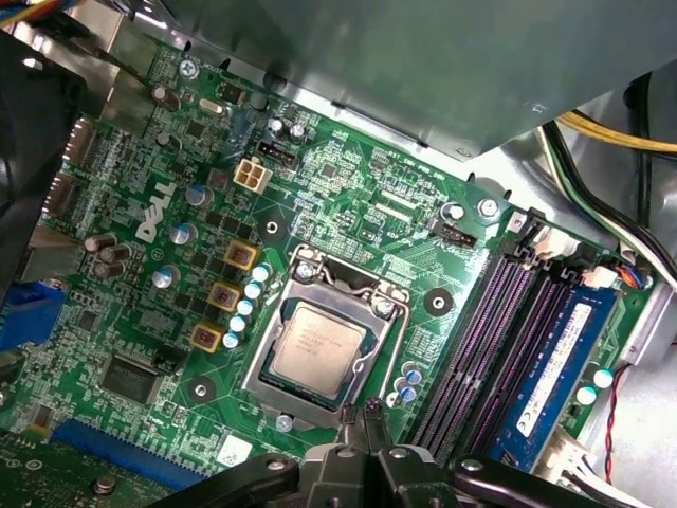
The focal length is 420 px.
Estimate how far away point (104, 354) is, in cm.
17.6
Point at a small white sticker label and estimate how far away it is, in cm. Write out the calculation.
Position in the image: (546, 383)
Endpoints: (521, 432), (585, 305)
Apparent size = sqrt((585 - 521)**2 + (432 - 305)**2) = 142 px
Real size ~ 5.3 cm
Distance = focal length * real size / apparent size = 420 * 5.3 / 142 = 15.7 cm
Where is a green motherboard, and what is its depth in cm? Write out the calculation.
Position in the image: (344, 195)
Endpoints: (172, 461), (324, 117)
Apparent size = sqrt((324 - 172)**2 + (461 - 117)**2) = 376 px
Real size ~ 15.9 cm
Distance = focal length * real size / apparent size = 420 * 15.9 / 376 = 17.8 cm
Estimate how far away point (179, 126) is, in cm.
16.9
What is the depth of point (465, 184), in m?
0.172
